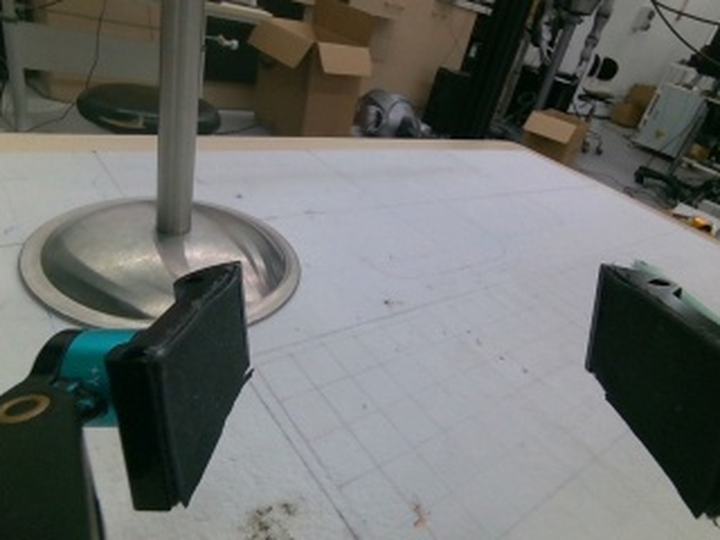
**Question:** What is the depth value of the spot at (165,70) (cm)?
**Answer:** ~23.4 centimeters.

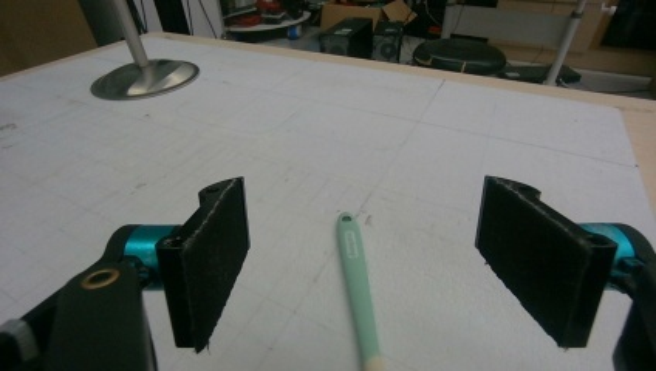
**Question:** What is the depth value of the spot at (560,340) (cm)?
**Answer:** ~7.0 centimeters.

